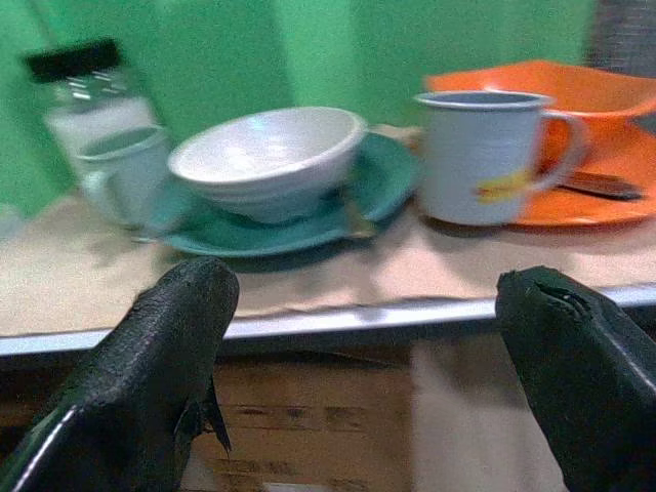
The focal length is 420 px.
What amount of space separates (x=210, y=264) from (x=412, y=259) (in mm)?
217

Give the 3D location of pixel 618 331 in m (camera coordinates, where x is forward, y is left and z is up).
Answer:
(0.067, -0.046, -0.014)

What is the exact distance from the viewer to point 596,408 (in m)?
0.066

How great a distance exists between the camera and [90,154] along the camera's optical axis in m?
0.380

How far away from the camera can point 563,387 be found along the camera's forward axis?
0.074m

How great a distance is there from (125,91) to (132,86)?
0.020 m

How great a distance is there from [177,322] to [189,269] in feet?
0.060

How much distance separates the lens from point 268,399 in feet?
1.585

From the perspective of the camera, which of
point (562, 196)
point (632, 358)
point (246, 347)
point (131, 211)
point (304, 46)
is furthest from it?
point (304, 46)

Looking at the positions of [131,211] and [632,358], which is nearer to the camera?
[632,358]

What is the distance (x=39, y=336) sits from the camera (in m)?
0.290

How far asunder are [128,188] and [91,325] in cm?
12.9

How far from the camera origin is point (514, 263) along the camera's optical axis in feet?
0.907

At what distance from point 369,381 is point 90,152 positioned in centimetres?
35.8

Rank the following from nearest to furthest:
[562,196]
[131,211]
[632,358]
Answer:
[632,358] < [562,196] < [131,211]

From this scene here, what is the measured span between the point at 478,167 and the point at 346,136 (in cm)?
11.7

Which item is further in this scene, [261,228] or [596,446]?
[261,228]

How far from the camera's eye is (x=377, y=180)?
13.82 inches

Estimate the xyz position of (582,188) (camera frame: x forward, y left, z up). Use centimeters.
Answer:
(30.9, -18.6, 4.2)

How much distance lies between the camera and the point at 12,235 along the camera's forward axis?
42.9 centimetres

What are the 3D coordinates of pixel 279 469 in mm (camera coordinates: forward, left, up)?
(605, 77, -327)

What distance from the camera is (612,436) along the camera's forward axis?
63mm

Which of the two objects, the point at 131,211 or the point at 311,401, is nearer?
the point at 131,211
